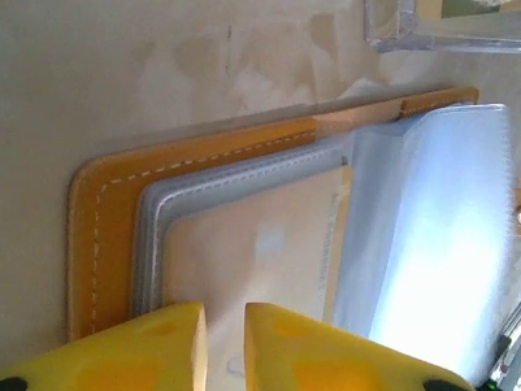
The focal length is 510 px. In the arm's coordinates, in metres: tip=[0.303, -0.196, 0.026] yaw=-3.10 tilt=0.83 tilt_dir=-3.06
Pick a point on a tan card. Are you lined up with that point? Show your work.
Tan card: at (254, 253)
Where the gripper would land if it went straight down: (208, 316)
Offset right in the image ≈ 0.012 m
Offset up in the image ≈ 0.007 m
Image right, in the arm's axes = (cos(yaw), sin(yaw)) = (cos(-3.10), sin(-3.10)) = (-0.999, -0.042)
Image up, in the arm's axes = (-sin(yaw), cos(yaw)) = (0.042, -0.999)
Move = offset right × image right + offset up × image up = 0.012 × (-0.999, -0.042) + 0.007 × (0.042, -0.999) = (-0.012, -0.007) m
Target = tip + move = (0.303, -0.196) + (-0.012, -0.007) = (0.291, -0.203) m
Length of the move = √((-0.012)² + (-0.007)²) = 0.014 m
Lined up (within 0.02 m)? 0.014 < 0.02, so yes
